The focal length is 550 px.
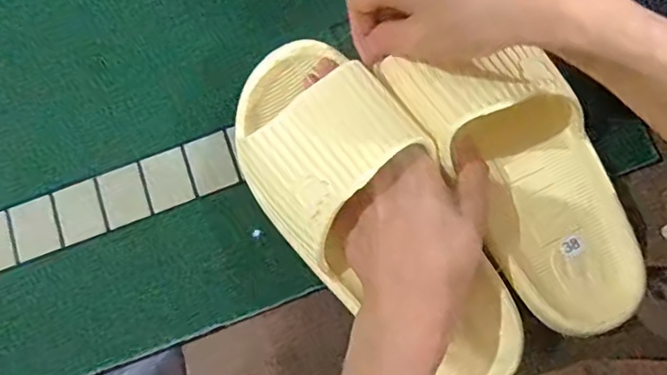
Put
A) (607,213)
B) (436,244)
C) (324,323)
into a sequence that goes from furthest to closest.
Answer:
1. (324,323)
2. (607,213)
3. (436,244)

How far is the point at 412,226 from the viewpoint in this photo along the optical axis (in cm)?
29.1

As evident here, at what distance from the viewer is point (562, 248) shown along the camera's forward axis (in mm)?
330

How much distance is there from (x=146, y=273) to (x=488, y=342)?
8.68 inches

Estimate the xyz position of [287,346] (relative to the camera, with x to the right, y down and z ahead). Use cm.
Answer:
(-2.8, 10.1, 35.4)

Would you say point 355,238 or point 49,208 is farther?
point 49,208

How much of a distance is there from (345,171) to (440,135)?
0.058 metres

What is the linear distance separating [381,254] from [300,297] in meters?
0.088

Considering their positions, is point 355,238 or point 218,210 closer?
point 355,238

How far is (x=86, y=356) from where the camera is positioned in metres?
0.358

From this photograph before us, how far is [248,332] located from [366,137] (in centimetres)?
14.9

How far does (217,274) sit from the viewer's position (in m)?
0.362

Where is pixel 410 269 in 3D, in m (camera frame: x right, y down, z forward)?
(0.041, 0.043, 0.288)

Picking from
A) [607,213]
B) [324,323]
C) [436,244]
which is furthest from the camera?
[324,323]

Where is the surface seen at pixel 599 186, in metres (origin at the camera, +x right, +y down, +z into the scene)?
(0.164, -0.001, 0.327)

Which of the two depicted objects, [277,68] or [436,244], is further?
[277,68]

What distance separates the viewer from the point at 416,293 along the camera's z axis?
0.285 meters

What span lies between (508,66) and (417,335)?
160 millimetres

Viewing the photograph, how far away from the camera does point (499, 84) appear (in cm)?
30.2

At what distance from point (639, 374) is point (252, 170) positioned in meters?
0.241

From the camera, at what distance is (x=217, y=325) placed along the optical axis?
354 mm

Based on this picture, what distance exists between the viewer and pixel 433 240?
291 mm

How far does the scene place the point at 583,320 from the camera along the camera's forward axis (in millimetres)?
315
